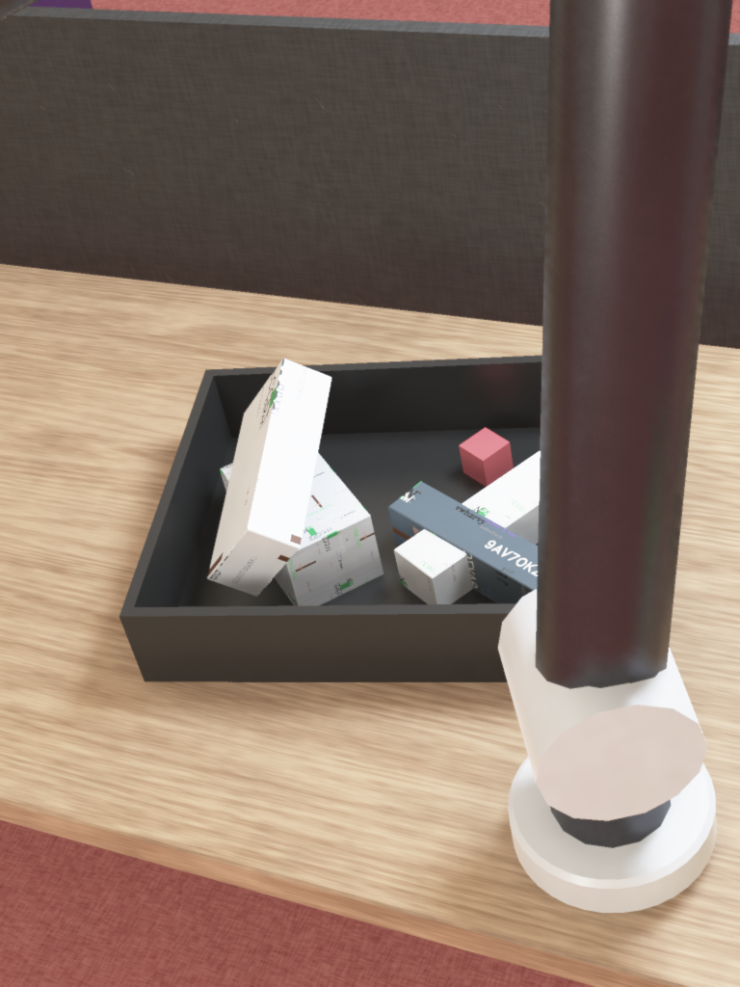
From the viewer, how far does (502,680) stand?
3.997 feet

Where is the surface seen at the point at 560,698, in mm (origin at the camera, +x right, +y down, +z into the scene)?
(112, 121, 962)

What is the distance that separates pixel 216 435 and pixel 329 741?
0.351m

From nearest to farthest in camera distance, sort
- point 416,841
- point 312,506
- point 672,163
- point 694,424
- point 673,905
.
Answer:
point 672,163 < point 673,905 < point 416,841 < point 312,506 < point 694,424

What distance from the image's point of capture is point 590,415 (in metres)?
0.827

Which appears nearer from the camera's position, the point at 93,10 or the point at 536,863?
the point at 536,863

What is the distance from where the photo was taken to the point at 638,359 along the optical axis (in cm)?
79.9

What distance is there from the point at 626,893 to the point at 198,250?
96.4cm

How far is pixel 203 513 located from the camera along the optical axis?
1405 millimetres

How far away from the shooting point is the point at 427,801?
1.150 meters

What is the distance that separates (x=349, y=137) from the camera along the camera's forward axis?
1587mm

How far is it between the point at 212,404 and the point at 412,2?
2.565 meters

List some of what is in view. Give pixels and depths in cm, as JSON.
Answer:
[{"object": "cube", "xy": [486, 457], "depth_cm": 136.2}]

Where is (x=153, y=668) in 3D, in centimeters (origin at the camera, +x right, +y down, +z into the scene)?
(-16.8, 13.6, 126.9)

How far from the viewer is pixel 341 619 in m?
1.198

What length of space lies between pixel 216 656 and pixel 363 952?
2.603 feet

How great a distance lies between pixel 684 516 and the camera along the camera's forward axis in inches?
51.92

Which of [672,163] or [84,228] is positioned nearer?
[672,163]
